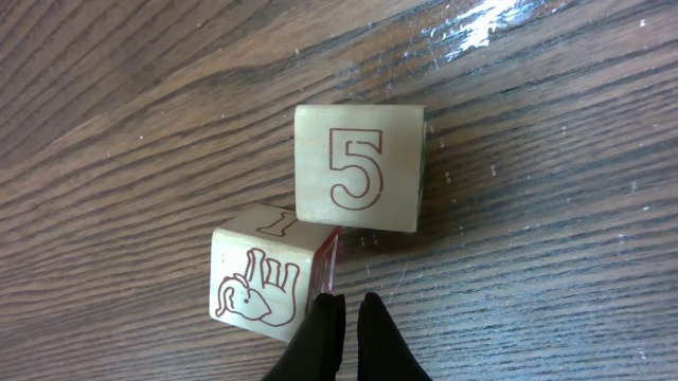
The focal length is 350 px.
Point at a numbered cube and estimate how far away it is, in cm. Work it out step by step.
Pixel: (358, 142)
Opposite edges: (296, 167), (422, 168)
Size in pixels = √((422 - 296)² + (168 - 167)²) = 126 px
Real size ≈ 3.0 cm
Depth = focal length × real size / size in pixels = 350 × 3.0 / 126 = 8.3 cm
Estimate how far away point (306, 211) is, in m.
0.086
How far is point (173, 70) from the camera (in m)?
0.122
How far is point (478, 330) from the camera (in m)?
0.112
